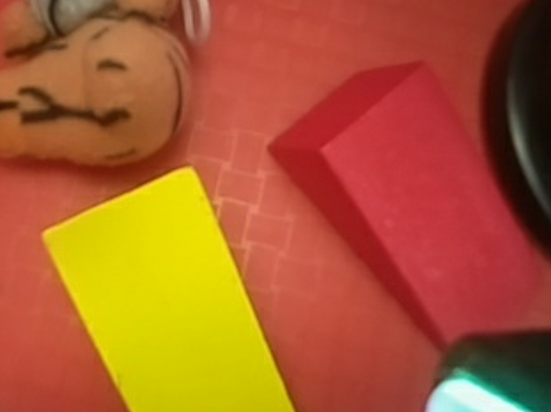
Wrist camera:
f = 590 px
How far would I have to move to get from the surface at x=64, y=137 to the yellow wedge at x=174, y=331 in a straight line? Approximately 4.4 centimeters.
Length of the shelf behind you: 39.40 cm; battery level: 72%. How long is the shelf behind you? The shelf behind me is 39.40 cm long.
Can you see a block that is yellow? Yes, there is one.
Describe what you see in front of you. A yellow block and a red block lie on a reddish surface with a faint woven-looking pattern. An orange soft-looking toy with dark markings is at the top left, and part of a black rounded object is at the right edge. A dark object with a bright teal glow shows at the bottom right.
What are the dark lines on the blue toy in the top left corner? The toy in the top left corner is orange, not blue, and the dark lines are markings on it.
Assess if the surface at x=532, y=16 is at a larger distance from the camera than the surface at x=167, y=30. Yes.
